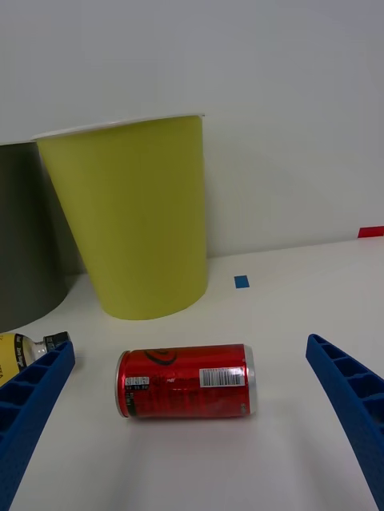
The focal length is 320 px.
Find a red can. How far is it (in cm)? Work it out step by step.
Pixel: (186, 381)
Endpoints: (116, 387), (255, 380)
Span in pixels = sqrt((255 - 116)^2 + (387 - 380)^2) = 139 px
True span ≈ 10.4 cm
Distance from the camera = focal length * true span / span in pixels = 320 * 10.4 / 139 = 23.9 cm
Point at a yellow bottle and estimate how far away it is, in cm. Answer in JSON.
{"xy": [19, 349], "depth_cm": 27.9}
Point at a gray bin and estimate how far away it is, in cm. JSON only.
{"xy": [24, 240], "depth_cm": 39.8}
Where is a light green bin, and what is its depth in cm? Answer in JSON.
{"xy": [140, 216], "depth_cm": 33.7}
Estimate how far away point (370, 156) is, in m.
0.491
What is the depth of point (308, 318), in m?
0.354
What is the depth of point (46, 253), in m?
0.436
